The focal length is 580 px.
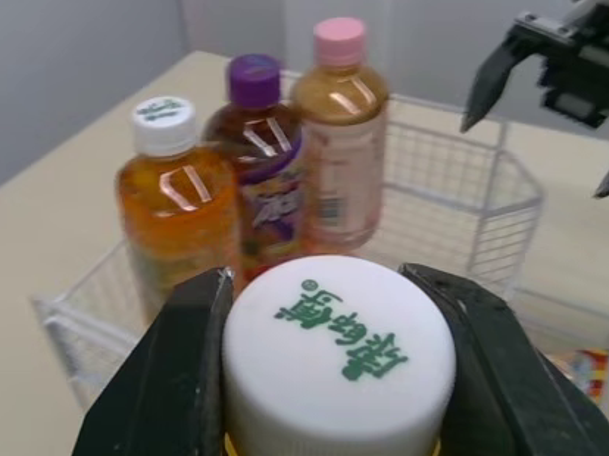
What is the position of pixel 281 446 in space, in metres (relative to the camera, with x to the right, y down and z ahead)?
(-0.003, 0.027, 0.071)

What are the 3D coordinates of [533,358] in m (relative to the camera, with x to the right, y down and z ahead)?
(0.027, 0.016, 0.070)

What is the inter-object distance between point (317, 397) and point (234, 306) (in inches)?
0.76

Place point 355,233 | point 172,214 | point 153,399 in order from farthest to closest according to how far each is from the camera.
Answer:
point 355,233 > point 172,214 > point 153,399

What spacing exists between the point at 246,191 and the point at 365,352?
0.250 meters

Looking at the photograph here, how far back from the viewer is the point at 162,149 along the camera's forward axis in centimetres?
27.5

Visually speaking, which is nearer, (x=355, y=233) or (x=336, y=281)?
(x=336, y=281)

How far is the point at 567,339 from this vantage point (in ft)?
1.623

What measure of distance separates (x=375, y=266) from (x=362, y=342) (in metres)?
0.015

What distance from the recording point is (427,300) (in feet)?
0.269

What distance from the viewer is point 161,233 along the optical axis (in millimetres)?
274

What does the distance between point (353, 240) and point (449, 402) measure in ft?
1.077

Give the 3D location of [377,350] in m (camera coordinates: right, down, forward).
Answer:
(0.009, 0.016, 0.075)

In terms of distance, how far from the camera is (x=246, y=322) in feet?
0.259

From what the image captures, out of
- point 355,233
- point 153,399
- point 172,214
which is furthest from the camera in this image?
point 355,233

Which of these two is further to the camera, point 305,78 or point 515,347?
point 305,78

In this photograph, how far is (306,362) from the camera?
7.4 centimetres

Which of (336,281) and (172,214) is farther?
(172,214)

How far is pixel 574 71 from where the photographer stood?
0.330 m

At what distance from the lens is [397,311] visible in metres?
0.080

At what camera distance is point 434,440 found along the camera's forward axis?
2.98 inches

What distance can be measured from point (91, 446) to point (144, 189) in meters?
0.223

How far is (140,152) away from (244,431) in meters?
0.225
